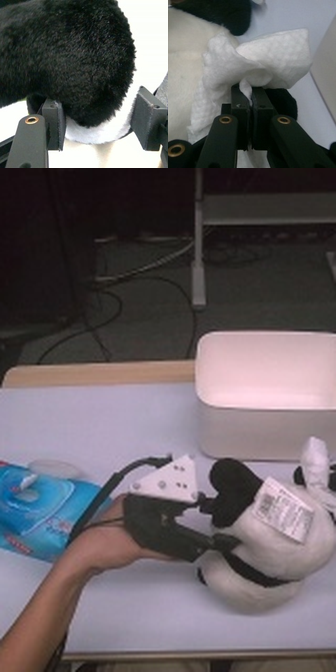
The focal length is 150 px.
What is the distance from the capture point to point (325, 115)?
30.5 cm

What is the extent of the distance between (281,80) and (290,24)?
14.86 inches

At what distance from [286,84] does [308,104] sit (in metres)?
0.232

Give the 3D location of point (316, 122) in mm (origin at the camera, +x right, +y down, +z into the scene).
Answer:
(116, 70, 298)

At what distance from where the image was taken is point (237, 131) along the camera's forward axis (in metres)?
0.063

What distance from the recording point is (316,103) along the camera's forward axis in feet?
1.041

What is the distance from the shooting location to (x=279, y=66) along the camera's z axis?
0.304 ft

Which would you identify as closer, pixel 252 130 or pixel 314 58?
pixel 252 130

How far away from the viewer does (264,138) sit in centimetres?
7.9

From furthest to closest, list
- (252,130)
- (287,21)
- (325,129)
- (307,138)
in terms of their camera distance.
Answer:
(287,21)
(325,129)
(252,130)
(307,138)

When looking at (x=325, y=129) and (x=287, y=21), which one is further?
(x=287, y=21)

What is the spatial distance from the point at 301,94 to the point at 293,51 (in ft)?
0.823

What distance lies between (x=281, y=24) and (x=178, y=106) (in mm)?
383

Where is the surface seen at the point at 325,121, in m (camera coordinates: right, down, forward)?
(0.133, 0.069, 0.300)

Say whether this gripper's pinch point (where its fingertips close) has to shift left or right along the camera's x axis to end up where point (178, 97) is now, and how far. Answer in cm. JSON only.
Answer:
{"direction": "left", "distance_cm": 5.8}

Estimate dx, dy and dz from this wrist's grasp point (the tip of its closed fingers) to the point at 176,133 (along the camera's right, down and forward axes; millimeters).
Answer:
(-60, 39, 17)

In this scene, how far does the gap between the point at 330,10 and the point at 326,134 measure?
1.180 feet

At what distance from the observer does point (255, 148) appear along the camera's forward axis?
0.263 feet

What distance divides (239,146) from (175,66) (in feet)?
0.334

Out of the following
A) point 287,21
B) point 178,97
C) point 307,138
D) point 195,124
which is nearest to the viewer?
point 307,138

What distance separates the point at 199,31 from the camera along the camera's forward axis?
0.503 feet

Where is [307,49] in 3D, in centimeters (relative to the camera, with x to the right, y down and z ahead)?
(3.1, -2.0, 9.3)

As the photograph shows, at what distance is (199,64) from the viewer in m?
0.136

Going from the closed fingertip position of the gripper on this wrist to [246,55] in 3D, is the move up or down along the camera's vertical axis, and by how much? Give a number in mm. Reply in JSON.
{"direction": "up", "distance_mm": 23}

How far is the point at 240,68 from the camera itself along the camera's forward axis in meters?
0.087

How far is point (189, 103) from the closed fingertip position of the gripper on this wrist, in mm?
49

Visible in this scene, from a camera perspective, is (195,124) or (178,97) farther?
(178,97)
